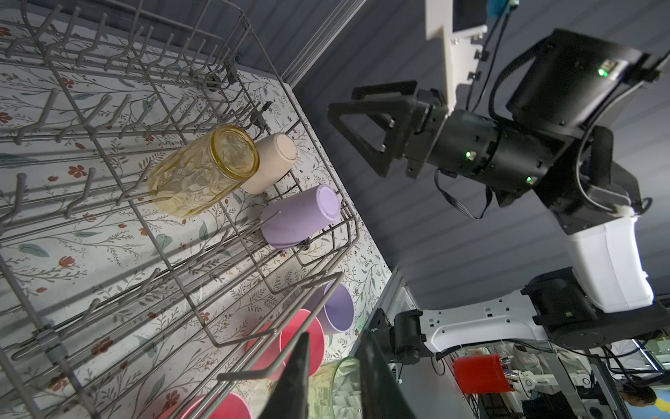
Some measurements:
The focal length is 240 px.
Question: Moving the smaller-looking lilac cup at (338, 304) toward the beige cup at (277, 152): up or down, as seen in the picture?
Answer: up

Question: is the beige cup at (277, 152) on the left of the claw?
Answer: yes

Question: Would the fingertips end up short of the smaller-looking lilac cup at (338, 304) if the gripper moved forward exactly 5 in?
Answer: yes

